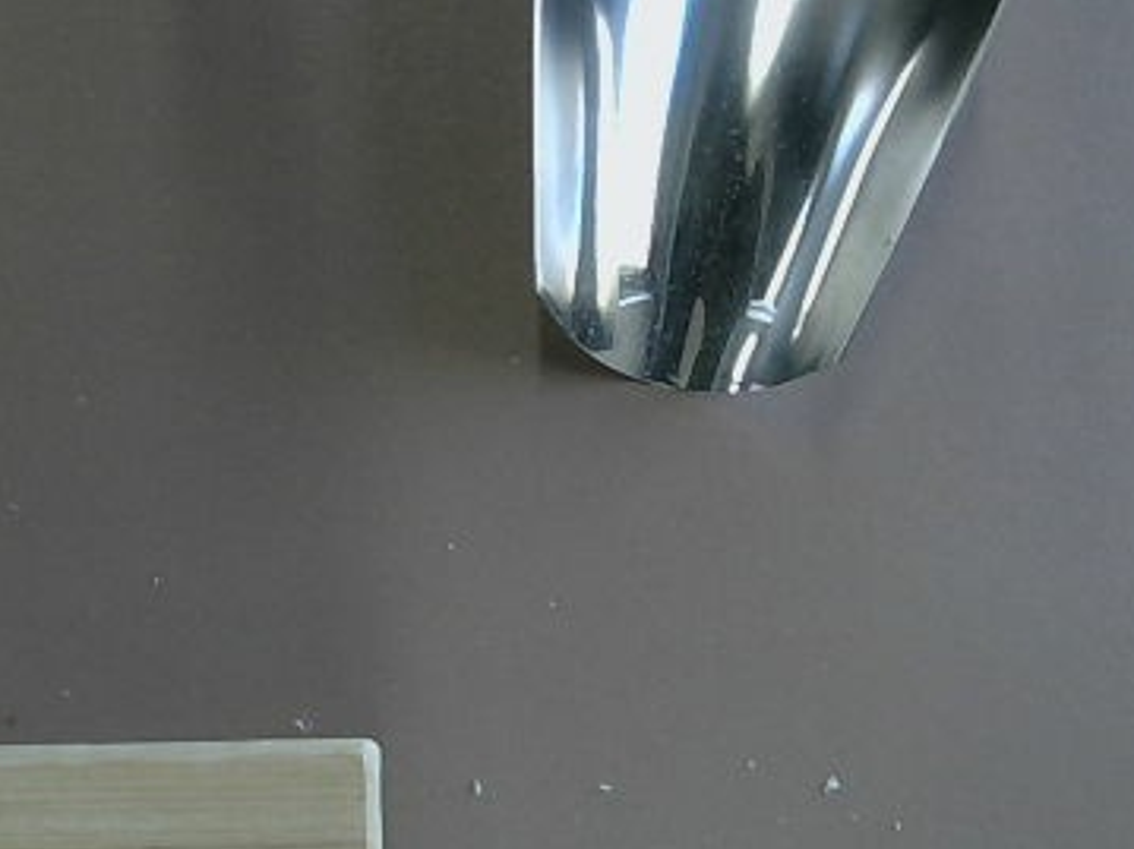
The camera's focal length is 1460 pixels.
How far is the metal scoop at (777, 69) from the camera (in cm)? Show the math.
Actual size ~ 9.3 cm
Edges: (535, 69), (974, 69)
Size in the image = 974 - 535 = 439 px
Distance = focal length * actual size / size in the image = 1460 * 9.3 / 439 = 30.9 cm
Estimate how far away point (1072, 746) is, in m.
0.338
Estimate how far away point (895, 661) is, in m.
0.337
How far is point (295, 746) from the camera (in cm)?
32.5
